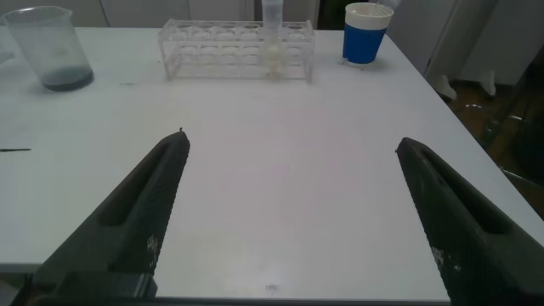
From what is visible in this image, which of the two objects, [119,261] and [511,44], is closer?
[119,261]

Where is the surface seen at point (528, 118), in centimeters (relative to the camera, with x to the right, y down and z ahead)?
(117.7, -17.0, 124.4)

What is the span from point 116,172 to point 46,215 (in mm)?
73

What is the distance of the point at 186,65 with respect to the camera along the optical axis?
0.480 meters

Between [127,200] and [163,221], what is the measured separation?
1.7cm

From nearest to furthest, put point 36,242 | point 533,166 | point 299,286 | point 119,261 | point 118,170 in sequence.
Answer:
1. point 119,261
2. point 299,286
3. point 36,242
4. point 118,170
5. point 533,166

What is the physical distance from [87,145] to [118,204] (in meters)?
0.310

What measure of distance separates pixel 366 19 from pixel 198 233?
40.6cm

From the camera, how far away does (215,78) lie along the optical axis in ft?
1.507

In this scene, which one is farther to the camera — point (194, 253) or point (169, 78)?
point (169, 78)

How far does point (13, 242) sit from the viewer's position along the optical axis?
0.788 feet

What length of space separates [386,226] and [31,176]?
0.373 meters

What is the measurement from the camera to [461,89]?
1749 mm

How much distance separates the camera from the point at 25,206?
0.268m

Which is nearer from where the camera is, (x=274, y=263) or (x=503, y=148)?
(x=274, y=263)

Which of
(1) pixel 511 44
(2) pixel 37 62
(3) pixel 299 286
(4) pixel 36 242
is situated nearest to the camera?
(3) pixel 299 286

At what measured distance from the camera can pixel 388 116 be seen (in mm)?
385

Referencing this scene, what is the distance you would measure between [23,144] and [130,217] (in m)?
0.371

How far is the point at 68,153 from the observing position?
1.064 ft

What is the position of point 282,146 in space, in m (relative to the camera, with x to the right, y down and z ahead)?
(0.015, -0.011, 0.336)

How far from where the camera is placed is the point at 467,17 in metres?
1.408

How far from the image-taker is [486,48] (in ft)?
5.396

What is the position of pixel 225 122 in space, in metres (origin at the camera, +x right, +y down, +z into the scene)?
(-0.059, -0.044, 0.370)
